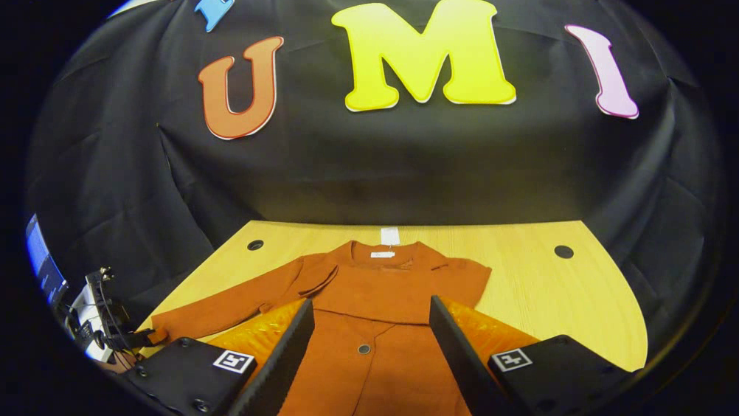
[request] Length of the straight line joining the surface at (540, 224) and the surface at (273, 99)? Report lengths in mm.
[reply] About 821 mm.
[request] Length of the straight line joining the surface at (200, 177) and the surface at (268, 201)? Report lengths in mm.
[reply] About 301 mm.
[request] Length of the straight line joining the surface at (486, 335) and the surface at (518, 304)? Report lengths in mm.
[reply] About 371 mm.
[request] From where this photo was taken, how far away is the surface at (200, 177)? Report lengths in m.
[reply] About 0.683 m.
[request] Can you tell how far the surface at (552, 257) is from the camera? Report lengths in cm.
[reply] About 43.9 cm.
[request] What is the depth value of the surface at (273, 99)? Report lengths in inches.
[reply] About 19.6 in.
